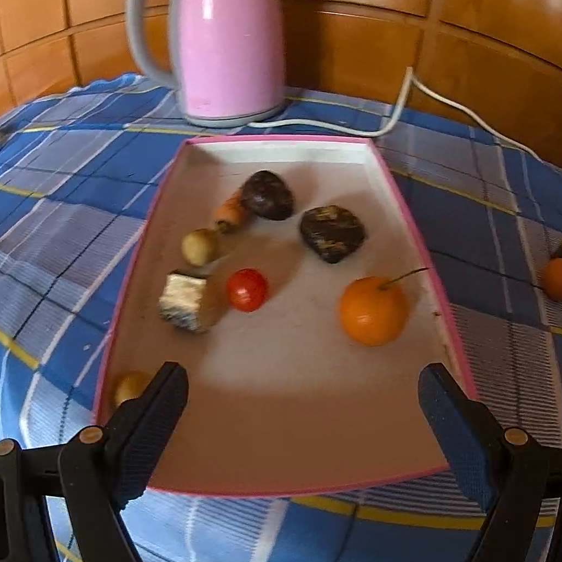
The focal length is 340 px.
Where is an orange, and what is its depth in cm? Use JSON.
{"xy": [373, 314], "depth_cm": 17.2}
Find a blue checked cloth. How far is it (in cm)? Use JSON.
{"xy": [57, 193], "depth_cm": 29.2}
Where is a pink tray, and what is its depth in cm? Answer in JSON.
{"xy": [294, 408], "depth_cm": 16.4}
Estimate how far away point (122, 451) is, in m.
0.063
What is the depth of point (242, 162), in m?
0.316
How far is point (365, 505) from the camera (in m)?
0.133
